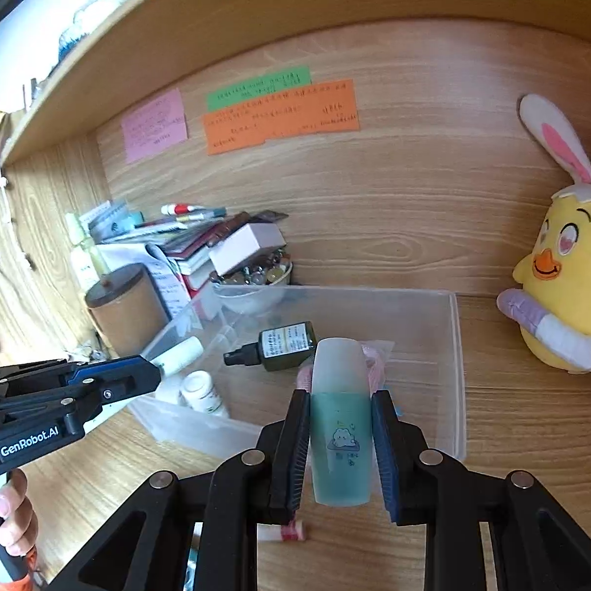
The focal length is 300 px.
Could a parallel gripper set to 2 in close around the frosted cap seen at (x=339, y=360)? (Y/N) Y.
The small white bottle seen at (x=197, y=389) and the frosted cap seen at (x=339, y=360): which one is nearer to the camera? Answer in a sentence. The nearer to the camera, of the small white bottle seen at (x=197, y=389) and the frosted cap seen at (x=339, y=360), is the frosted cap.
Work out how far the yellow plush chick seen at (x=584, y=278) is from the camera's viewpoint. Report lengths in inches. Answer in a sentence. In camera coordinates, the yellow plush chick seen at (x=584, y=278) has a depth of 7.0 in.
